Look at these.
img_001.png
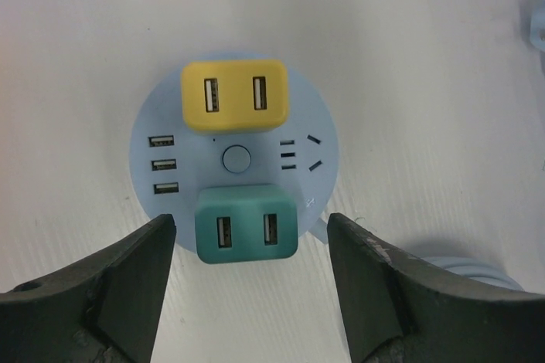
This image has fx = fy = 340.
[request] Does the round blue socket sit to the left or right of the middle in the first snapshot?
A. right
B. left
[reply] B.
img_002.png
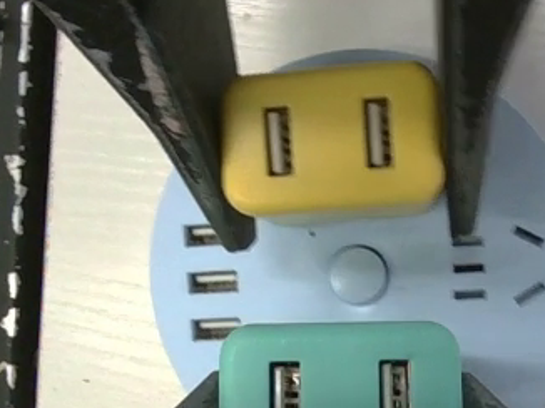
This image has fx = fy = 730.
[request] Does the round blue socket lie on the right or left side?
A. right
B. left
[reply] A.
